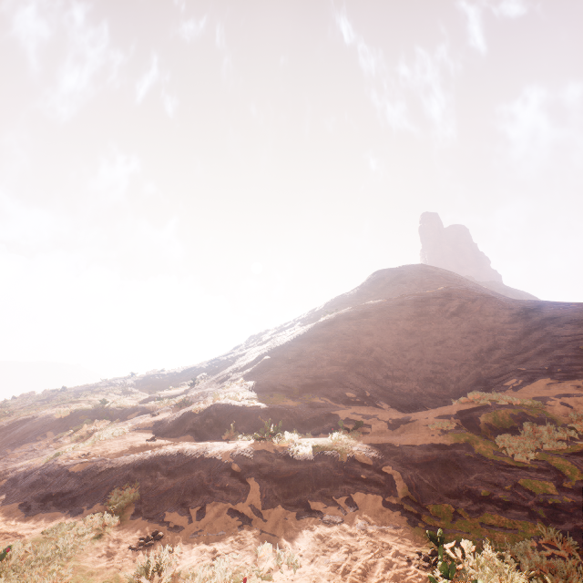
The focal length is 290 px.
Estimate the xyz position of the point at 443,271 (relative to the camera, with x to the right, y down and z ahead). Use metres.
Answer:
(19.19, -2.48, 36.88)

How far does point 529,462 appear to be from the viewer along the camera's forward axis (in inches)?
226

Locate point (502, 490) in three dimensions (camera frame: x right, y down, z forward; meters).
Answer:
(3.77, 3.56, 5.21)

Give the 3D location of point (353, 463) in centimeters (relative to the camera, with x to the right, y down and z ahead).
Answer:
(140, 385, 654)

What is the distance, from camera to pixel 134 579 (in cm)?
380

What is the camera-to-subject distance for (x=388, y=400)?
11969mm

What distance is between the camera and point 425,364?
1415cm

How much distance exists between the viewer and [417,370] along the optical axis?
14.0 metres

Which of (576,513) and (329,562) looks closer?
(329,562)

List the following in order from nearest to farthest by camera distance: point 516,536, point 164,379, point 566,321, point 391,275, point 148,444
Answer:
point 516,536
point 148,444
point 566,321
point 164,379
point 391,275

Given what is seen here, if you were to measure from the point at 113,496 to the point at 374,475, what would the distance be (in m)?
6.14

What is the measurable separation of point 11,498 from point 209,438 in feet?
18.4

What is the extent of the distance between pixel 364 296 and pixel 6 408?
111 feet

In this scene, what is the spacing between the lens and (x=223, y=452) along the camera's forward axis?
25.0 ft

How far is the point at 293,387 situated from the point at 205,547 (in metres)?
8.25

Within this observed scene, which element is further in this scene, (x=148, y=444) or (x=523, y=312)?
(x=523, y=312)

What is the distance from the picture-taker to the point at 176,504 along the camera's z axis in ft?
20.7

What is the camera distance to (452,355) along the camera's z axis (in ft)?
46.6

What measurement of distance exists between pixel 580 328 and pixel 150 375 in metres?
33.2

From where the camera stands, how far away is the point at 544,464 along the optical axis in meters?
5.62

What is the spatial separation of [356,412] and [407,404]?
10.5 ft

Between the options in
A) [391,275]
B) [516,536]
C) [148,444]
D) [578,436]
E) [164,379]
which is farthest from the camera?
[391,275]
